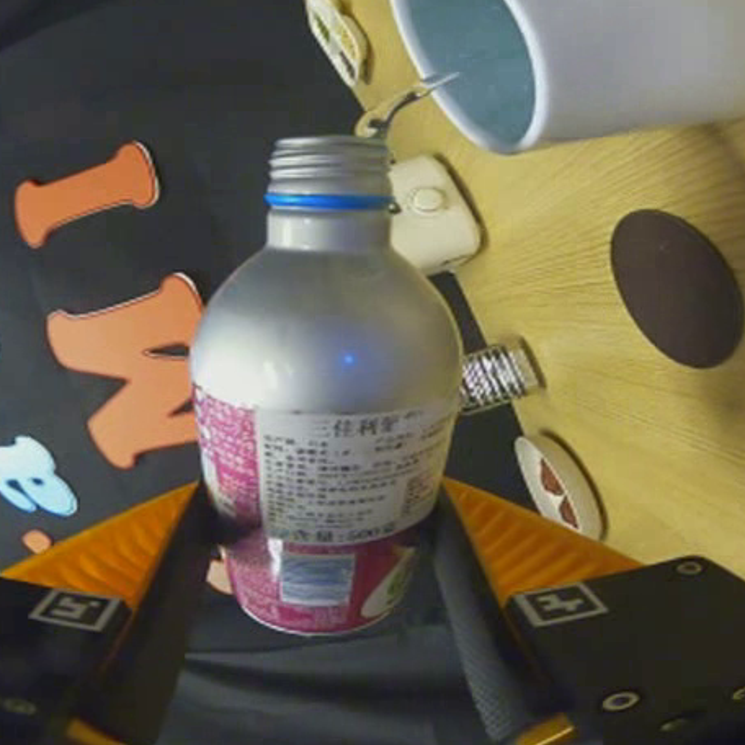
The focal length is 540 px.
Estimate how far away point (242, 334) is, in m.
0.10
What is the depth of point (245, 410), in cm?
10.1
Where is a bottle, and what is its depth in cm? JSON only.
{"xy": [329, 348], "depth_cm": 9.7}
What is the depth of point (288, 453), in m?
0.10
